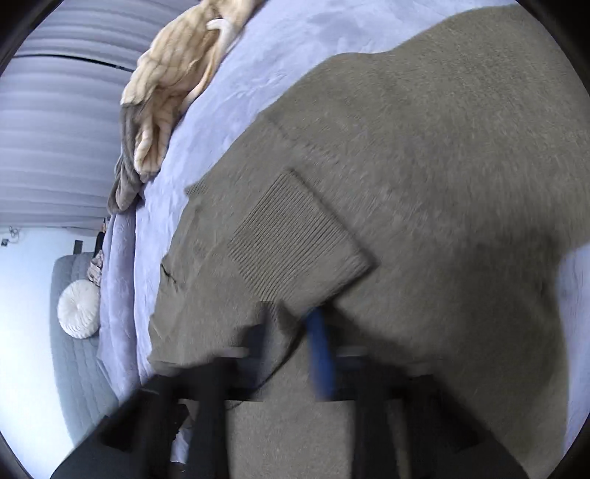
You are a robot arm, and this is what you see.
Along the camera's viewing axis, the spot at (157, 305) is 28.6 centimeters out.
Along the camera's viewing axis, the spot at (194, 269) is 20.5 centimeters out.
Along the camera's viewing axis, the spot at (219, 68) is 21.8 centimeters out.
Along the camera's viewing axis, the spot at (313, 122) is 12.2 centimeters out.
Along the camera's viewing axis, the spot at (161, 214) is 28.5 centimeters out.
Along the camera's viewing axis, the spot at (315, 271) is 11.3 centimeters out.
